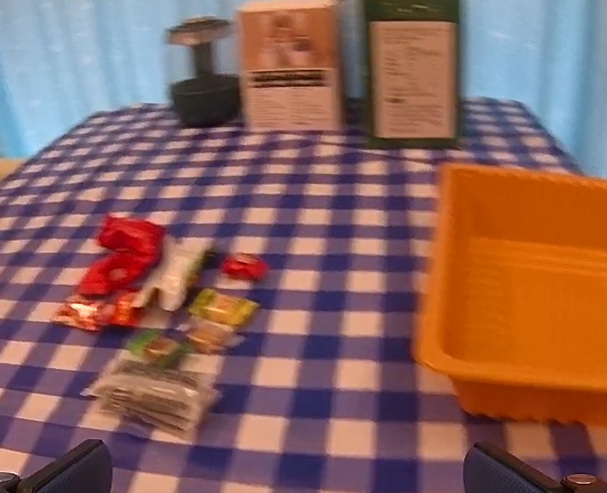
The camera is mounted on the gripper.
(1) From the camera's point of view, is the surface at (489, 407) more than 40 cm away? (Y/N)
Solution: N
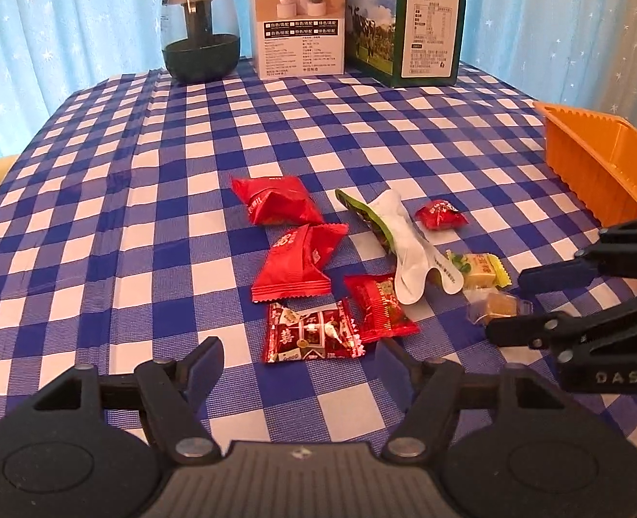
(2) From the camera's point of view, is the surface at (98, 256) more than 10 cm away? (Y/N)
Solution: Y
